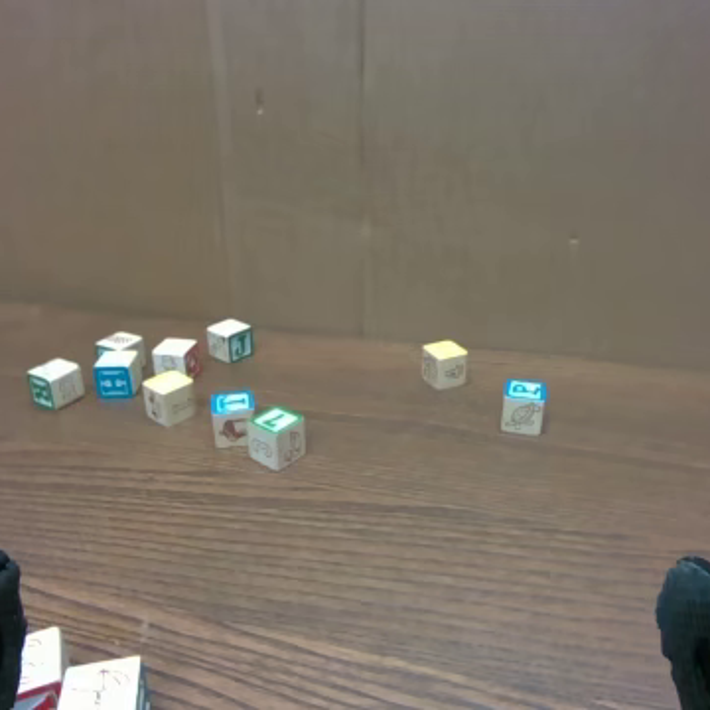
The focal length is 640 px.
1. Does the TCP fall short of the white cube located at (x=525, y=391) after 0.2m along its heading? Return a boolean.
true
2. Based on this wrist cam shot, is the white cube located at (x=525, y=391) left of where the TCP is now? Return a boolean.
false
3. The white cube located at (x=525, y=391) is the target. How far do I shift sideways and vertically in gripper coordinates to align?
right: 0.126m, then down: 0.156m
